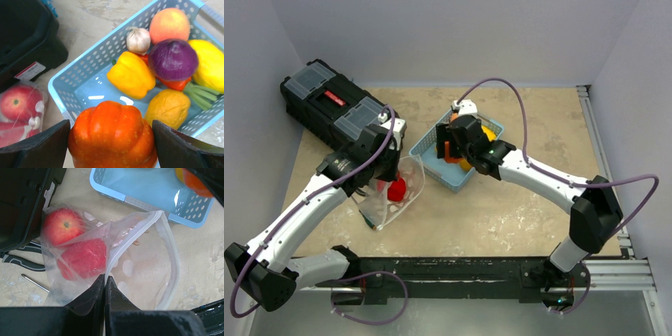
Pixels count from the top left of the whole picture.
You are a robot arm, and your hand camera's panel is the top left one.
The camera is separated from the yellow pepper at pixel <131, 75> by 25.7 centimetres.
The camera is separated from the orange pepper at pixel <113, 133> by 10.4 centimetres.
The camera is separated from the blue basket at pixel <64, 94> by 28.1 centimetres.
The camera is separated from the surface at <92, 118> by 11.1 centimetres.
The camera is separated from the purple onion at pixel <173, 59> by 22.0 centimetres.
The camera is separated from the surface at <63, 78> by 27.7 centimetres.
